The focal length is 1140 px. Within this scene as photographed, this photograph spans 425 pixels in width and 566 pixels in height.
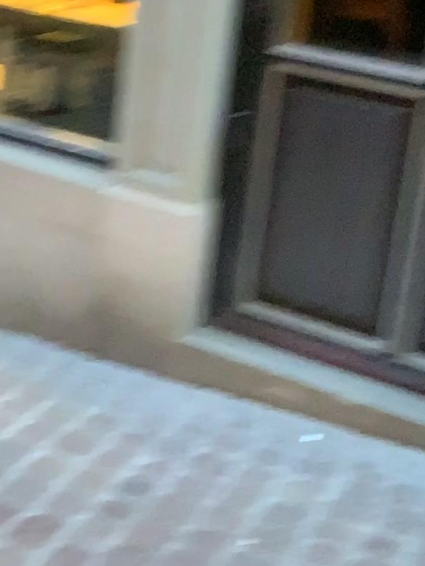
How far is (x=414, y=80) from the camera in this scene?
258cm

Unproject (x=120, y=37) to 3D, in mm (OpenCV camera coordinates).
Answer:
(-239, -635, 2907)

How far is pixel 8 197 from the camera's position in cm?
309

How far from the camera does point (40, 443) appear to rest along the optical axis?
8.56ft

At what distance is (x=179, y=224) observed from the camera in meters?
2.84

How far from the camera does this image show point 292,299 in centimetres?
289

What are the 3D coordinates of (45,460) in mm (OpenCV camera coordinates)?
(-365, 383, 2541)

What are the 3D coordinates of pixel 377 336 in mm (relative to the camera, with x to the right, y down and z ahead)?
(400, 129, 2810)

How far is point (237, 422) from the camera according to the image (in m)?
2.77

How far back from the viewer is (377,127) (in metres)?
2.66

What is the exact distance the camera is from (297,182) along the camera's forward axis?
110 inches

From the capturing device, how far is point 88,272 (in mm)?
3022

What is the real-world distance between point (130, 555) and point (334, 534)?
1.34ft
